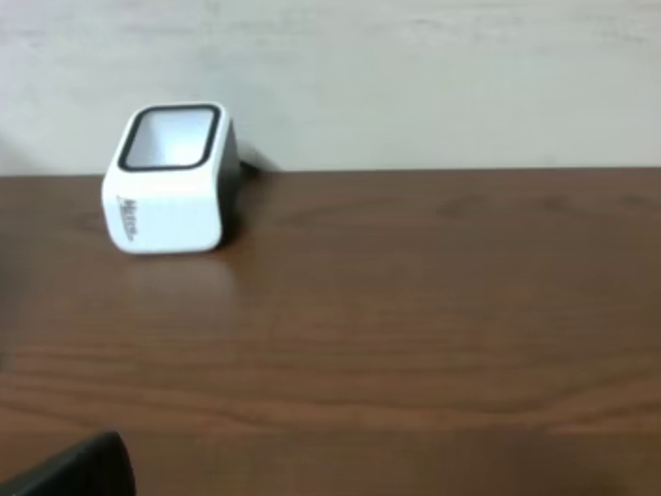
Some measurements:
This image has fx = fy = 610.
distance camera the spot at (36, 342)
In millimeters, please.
423
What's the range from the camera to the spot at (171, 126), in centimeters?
52.8
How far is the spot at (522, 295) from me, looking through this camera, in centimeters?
40.1
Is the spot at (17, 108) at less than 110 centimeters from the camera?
yes
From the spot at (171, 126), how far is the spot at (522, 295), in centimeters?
31.6
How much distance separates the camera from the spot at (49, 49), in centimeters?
61.5
